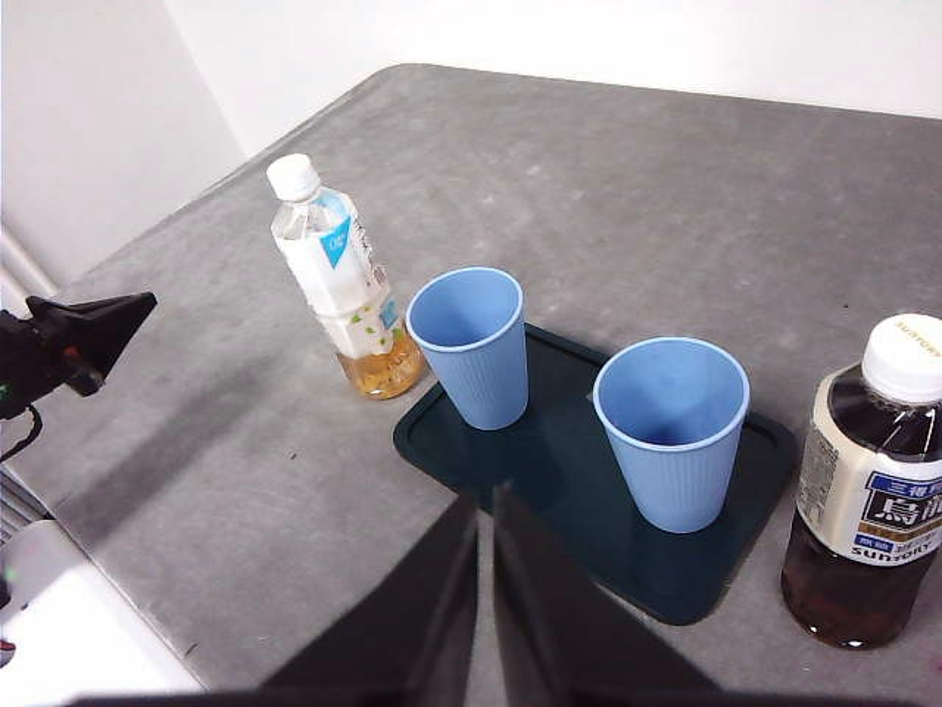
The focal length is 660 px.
- How about the amber bottle located at (x=343, y=282), does it exceed 28 millimetres across? True or false?
- True.
- Looking at this picture, how long is the amber bottle located at (x=343, y=282), in mm? Answer in a sentence.
- The overall length of the amber bottle located at (x=343, y=282) works out to 210 millimetres.
- What is the distance between the camera and the tray located at (x=573, y=472), in mm? Answer in a sentence.
- From where the picture was taken, the tray located at (x=573, y=472) is about 470 millimetres away.
- I'm wondering how far the amber bottle located at (x=343, y=282) is from the tray located at (x=573, y=472). [mm] Answer in a sentence.
- The segment joining the tray located at (x=573, y=472) and the amber bottle located at (x=343, y=282) has a length of 214 millimetres.
